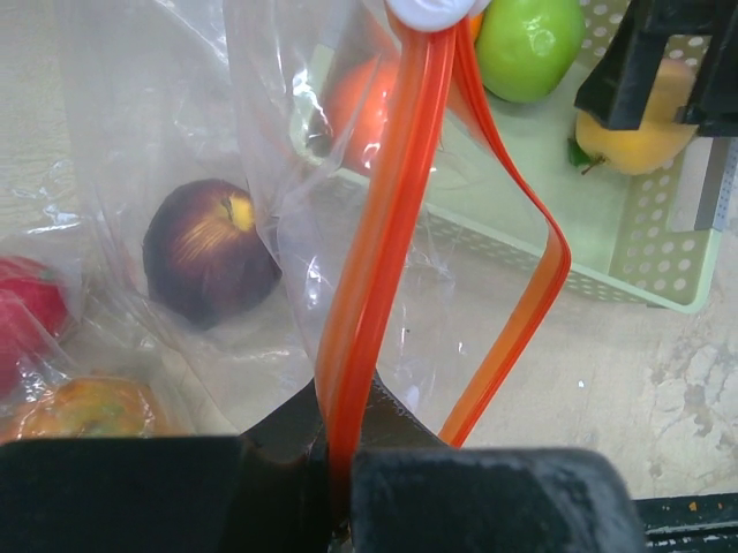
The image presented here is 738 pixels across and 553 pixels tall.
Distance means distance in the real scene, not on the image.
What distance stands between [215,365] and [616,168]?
1.110 ft

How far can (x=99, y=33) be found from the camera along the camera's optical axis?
0.940 ft

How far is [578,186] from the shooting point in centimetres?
37.3

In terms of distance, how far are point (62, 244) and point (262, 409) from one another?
6.39 inches

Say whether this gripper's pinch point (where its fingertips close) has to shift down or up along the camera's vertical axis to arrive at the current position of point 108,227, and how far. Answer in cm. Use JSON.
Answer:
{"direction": "up", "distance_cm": 5.8}

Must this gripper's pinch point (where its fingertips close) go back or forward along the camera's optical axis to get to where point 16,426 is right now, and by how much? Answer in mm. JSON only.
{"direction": "forward", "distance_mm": 43}

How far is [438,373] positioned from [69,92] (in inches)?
12.24

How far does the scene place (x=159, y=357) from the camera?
0.286 meters

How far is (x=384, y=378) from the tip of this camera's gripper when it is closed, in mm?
183

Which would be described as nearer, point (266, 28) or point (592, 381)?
point (266, 28)

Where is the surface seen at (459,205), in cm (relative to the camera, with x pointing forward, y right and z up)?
(34.5, 6.5, 5.8)

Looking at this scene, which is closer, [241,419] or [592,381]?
[241,419]

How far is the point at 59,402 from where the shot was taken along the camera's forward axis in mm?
197

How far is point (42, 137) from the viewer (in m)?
0.275

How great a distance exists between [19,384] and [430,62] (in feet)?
0.738

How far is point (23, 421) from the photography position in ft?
0.628

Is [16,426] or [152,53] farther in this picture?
[152,53]

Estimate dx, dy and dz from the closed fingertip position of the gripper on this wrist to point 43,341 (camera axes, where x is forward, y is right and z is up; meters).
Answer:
(0.053, -0.143, -0.003)

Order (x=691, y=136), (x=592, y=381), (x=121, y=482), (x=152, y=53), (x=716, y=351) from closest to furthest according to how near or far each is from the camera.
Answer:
1. (x=121, y=482)
2. (x=152, y=53)
3. (x=691, y=136)
4. (x=592, y=381)
5. (x=716, y=351)

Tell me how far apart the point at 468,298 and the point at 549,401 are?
0.109 meters

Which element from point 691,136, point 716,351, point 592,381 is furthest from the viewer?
point 716,351

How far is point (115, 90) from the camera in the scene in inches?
11.31

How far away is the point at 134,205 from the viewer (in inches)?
11.28

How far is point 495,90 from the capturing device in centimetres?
32.7

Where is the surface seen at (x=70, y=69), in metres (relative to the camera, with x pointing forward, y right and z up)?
(0.281, -0.193, 0.134)

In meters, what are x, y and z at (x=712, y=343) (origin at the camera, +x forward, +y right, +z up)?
(0.407, 0.310, -0.058)

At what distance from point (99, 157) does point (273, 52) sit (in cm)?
13.3
